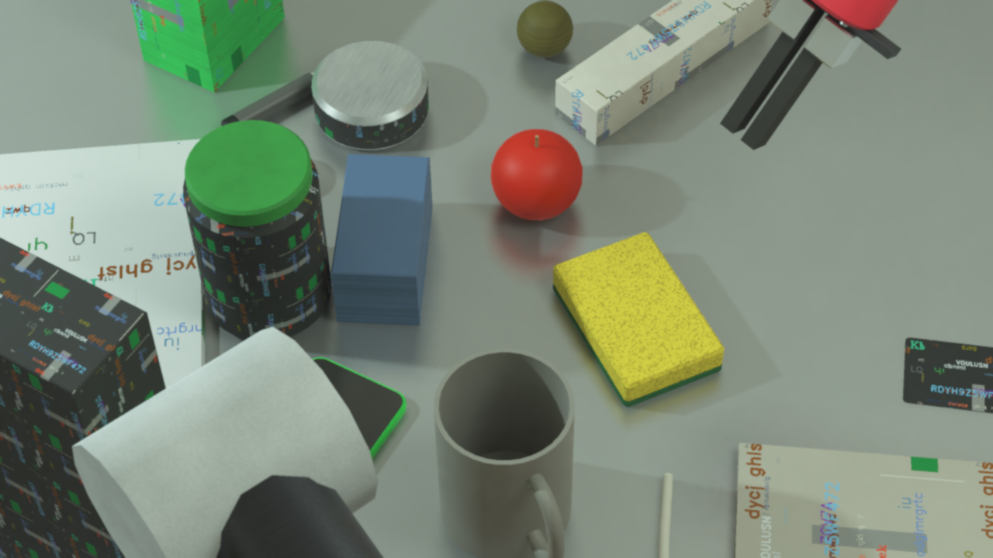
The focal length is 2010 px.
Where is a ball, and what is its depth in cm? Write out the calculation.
Pixel: (544, 29)
Opposite edges: (517, 29), (572, 29)
Span in the image = 572 - 517 = 55 px
True span ≈ 4.2 cm
Distance = focal length × true span / span in the image = 2010 × 4.2 / 55 = 153.5 cm
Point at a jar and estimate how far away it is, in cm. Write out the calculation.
Pixel: (257, 229)
Opposite edges: (191, 238), (324, 221)
Span in the image = √((324 - 191)² + (238 - 221)²) = 134 px
True span ≈ 8.6 cm
Distance = focal length × true span / span in the image = 2010 × 8.6 / 134 = 129.0 cm
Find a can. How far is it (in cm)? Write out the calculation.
Pixel: (370, 95)
Opposite edges: (313, 98), (427, 92)
Span in the image = √((427 - 313)² + (98 - 92)²) = 114 px
True span ≈ 8.3 cm
Distance = focal length × true span / span in the image = 2010 × 8.3 / 114 = 146.3 cm
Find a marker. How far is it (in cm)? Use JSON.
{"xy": [274, 101], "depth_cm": 148.2}
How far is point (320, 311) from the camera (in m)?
1.366
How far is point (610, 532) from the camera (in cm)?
126.8
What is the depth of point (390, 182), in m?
1.377
